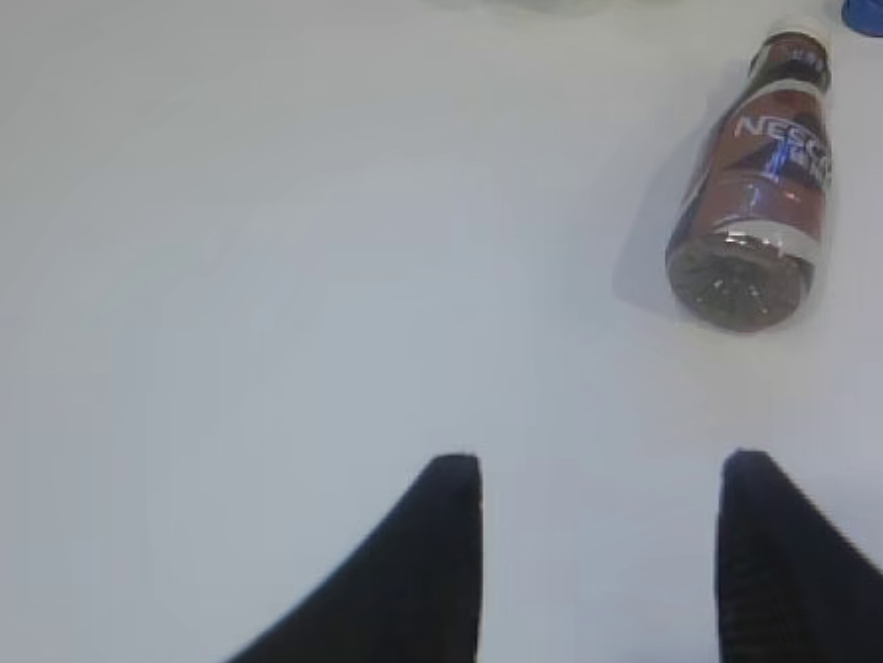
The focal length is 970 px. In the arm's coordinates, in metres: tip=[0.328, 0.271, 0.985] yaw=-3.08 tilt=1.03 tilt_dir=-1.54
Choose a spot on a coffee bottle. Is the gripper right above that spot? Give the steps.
Coffee bottle: at (757, 185)
Spot straight below the gripper: below the image
Gap right in the image ≈ 0.072 m
Gap up in the image ≈ 0.207 m
Image right, in the arm's axes = (cos(yaw), sin(yaw)) = (cos(-3.08), sin(-3.08)) = (-0.998, -0.062)
Image up, in the arm's axes = (-sin(yaw), cos(yaw)) = (0.062, -0.998)
Move = gap right × image right + gap up × image up = 0.072 × (-0.998, -0.062) + 0.207 × (0.062, -0.998) = (-0.059, -0.211) m
Goal = tip + move = (0.328, 0.271) + (-0.059, -0.211) = (0.269, 0.060) m
Length of the move = √((-0.059)² + (-0.211)²) = 0.219 m
Lined up (within 0.02 m)? 0.219 ≥ 0.02, so no
